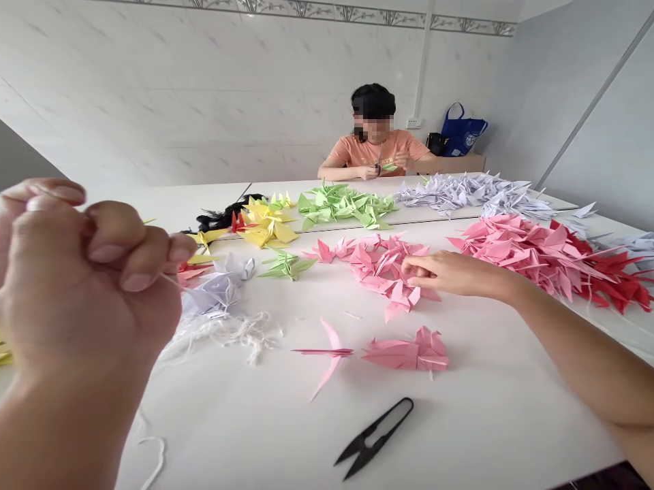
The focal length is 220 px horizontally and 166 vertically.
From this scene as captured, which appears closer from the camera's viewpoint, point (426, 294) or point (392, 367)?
point (392, 367)

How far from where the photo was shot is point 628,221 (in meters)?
0.86

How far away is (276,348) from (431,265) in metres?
0.27

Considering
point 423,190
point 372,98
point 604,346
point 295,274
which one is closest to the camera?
point 604,346

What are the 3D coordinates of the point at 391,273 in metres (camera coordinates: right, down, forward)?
(0.132, 0.078, 0.422)

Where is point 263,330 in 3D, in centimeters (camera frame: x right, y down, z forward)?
(-9.4, 18.0, 36.9)

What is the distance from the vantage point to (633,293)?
0.858 ft

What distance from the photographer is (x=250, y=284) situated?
480 millimetres

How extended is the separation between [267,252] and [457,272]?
0.45 m

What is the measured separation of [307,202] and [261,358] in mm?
575

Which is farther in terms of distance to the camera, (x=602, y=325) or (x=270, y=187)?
(x=270, y=187)

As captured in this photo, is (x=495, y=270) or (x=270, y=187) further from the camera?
(x=270, y=187)

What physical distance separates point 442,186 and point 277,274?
0.72 m

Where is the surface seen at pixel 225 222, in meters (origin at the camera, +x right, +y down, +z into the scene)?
(-0.282, -0.087, 0.708)

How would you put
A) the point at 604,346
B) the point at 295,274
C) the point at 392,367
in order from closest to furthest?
the point at 604,346 → the point at 392,367 → the point at 295,274

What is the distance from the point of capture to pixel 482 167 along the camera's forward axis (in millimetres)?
1855

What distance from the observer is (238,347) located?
13.83 inches

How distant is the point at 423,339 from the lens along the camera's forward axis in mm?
287

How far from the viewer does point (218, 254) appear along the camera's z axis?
1.943 ft

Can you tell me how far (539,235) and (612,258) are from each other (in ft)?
0.60

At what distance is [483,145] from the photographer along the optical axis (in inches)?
70.24

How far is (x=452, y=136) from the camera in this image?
165.6 cm

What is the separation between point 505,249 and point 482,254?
41 mm
